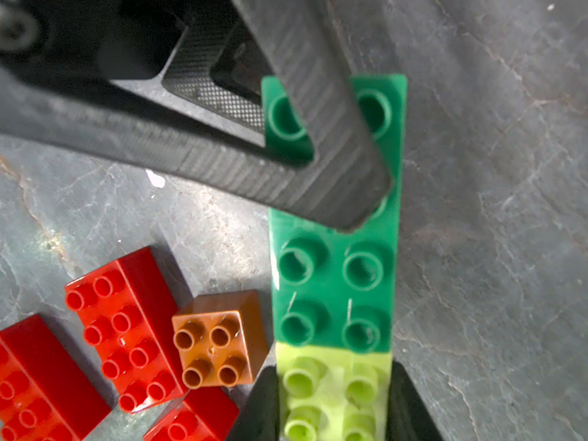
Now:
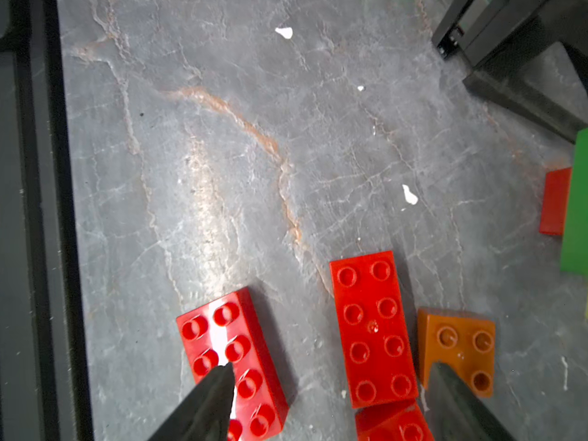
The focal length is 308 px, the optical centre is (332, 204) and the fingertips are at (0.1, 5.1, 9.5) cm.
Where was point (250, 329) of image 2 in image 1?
[23, 363]
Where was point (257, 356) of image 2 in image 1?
[37, 385]
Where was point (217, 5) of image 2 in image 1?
out of view
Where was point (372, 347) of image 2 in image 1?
[122, 361]
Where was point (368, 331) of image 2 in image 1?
[117, 346]
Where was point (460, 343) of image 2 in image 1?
[205, 340]
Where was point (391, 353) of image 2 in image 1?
[138, 364]
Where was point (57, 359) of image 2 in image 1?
out of view
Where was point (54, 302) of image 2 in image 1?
out of view
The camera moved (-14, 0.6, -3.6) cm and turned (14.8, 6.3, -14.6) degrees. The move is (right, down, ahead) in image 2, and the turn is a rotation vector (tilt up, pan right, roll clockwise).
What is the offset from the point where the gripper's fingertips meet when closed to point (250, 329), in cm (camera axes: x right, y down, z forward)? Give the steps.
Same point in image 1: (23, 363)
Lens distortion: small
Without the rotation = (23, 363) rotated by (-14.8, -6.3, 14.6) degrees = (-172, 392)
Shift in x = -172 − 250 = -422 px
Pixels from centre = -172 − 332 = -504 px
Depth = (focal length × move right − pixels from centre × move ahead) ÷ shift = (308 × (-14) − (-504) × (-3.6)) ÷ (-422) = (-4312 − 1814.4) ÷ (-422) = -6126.4 ÷ (-422) = 14.5 cm
Right of the camera ≈ -3.9 cm
Down from the camera ≈ 5.5 cm
From the fingertips = (right, down, depth) − fingertips = (-3.9, 5.5, 14.5) − (0.1, 5.1, 9.5) = (-4.0, 0.4, 5.0) cm
Between the fingers? no
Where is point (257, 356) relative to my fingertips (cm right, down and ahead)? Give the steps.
Same point in image 1: (37, 385)
Lens distortion: small
Without the rotation = (37, 385) rotated by (-14.8, -6.3, 14.6) degrees = (-172, 429)
Shift in x = -172 − 257 = -429 px
Pixels from centre = -172 − 332 = -504 px
Depth = (focal length × move right − pixels from centre × move ahead) ÷ shift = (308 × (-14) − (-504) × (-3.6)) ÷ (-429) = (-4312 − 1814.4) ÷ (-429) = -6126.4 ÷ (-429) = 14.3 cm
Right of the camera ≈ -3.5 cm
Down from the camera ≈ 6.6 cm
From the fingertips = (right, down, depth) − fingertips = (-3.5, 6.6, 14.3) − (0.1, 5.1, 9.5) = (-3.6, 1.5, 4.8) cm
Between the fingers? no
